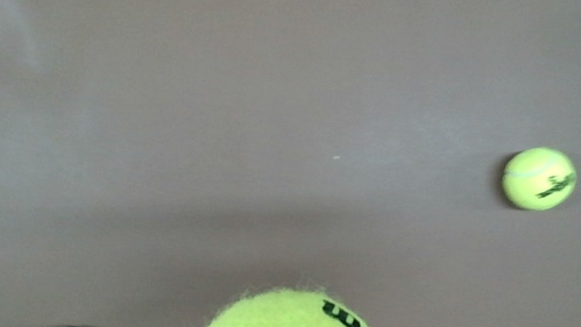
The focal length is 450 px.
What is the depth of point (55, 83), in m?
0.57
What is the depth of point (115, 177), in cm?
56.6
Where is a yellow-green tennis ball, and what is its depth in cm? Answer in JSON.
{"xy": [540, 179], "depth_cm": 47.0}
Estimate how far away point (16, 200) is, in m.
0.58
